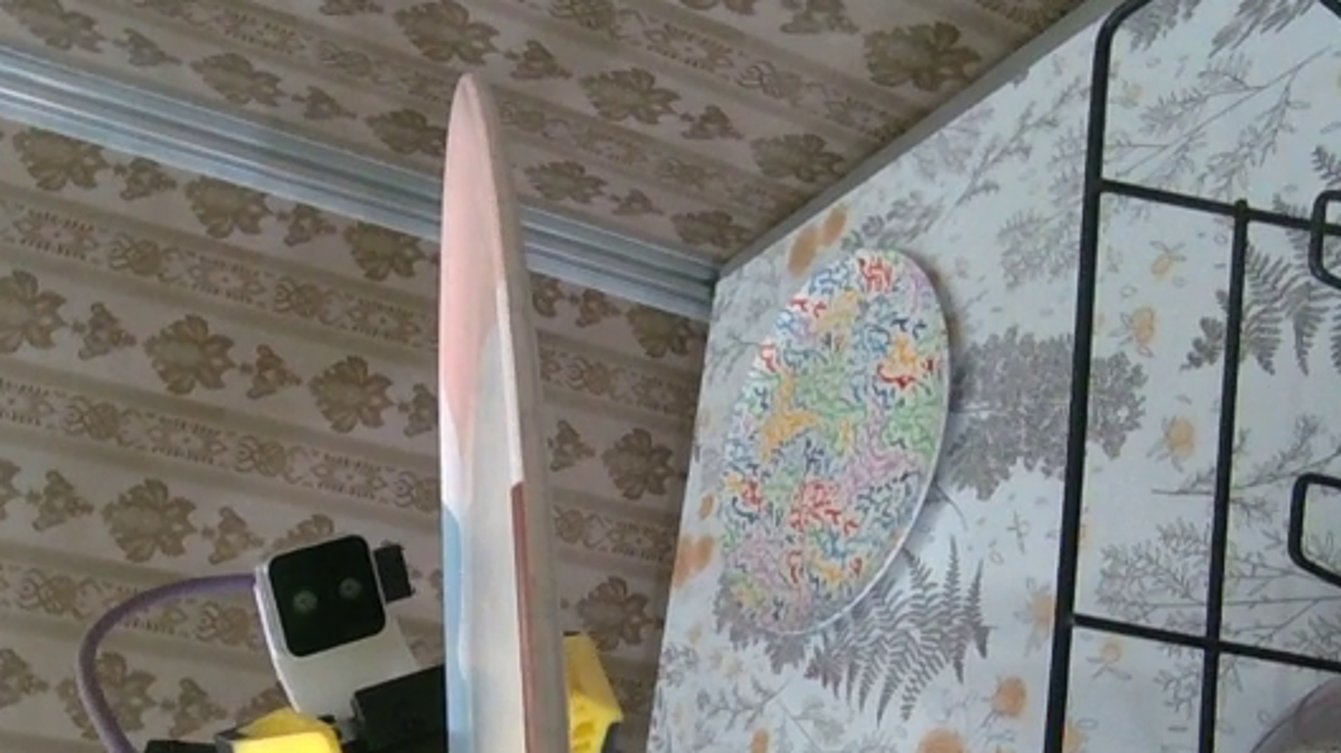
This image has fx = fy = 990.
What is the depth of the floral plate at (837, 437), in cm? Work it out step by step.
True span ~ 25.3 cm
Edges: (797, 635), (868, 249)
Apparent span = sqrt((868 - 797)**2 + (635 - 249)**2) = 392 px
Distance = focal length * true span / apparent span = 990 * 25.3 / 392 = 63.9 cm
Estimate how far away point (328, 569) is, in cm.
38.3
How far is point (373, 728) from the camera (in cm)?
36.7
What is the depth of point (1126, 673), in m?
0.399
